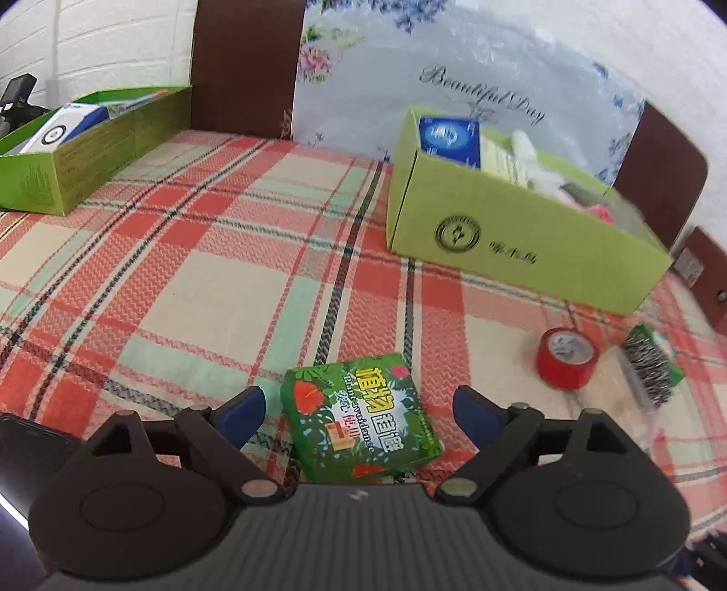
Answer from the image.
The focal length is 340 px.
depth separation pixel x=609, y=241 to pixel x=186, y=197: 5 cm.
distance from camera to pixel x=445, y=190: 22 cm.
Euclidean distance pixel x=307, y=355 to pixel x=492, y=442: 12 cm.
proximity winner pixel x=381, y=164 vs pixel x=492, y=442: Pixel x=492, y=442.
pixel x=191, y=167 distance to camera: 31 cm.
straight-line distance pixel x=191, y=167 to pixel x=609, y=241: 41 cm.
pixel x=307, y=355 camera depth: 18 cm.
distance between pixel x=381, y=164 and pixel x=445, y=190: 21 cm.
